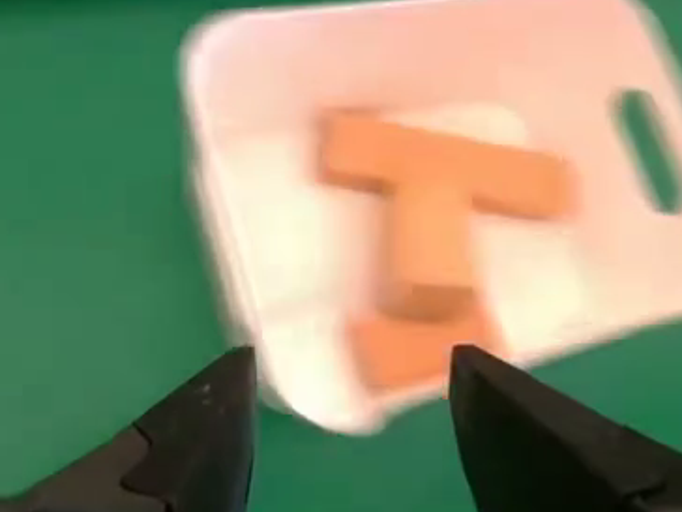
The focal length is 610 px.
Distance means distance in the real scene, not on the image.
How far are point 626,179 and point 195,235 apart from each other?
19.3 cm

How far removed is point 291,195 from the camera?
0.901 feet

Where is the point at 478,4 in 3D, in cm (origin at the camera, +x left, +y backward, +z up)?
(-5.4, -24.6, 9.9)

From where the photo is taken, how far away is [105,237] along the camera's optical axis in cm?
24.4

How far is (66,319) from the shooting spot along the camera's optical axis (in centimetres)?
22.9

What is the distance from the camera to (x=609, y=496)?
62 millimetres

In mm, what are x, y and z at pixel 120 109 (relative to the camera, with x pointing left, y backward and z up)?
(98, -265, 65)

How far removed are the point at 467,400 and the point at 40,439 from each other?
180mm

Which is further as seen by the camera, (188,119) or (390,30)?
(188,119)

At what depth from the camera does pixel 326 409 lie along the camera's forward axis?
0.252 meters

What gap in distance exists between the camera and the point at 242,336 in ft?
0.815

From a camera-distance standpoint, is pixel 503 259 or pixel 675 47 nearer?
pixel 503 259

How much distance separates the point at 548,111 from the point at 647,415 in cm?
15.6

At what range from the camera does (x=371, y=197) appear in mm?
286

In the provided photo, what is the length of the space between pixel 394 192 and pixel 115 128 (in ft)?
0.412

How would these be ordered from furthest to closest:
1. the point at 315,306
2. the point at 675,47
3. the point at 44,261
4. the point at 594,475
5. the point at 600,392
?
the point at 675,47, the point at 600,392, the point at 315,306, the point at 44,261, the point at 594,475

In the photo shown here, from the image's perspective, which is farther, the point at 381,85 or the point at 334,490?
the point at 381,85

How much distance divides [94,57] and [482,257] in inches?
7.99

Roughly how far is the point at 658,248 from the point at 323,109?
15.8 cm

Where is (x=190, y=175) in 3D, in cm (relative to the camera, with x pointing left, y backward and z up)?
(6.7, -26.5, 3.5)

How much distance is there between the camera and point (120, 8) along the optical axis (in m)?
0.280

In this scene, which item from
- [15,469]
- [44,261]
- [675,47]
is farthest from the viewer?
[675,47]

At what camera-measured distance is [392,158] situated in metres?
0.279
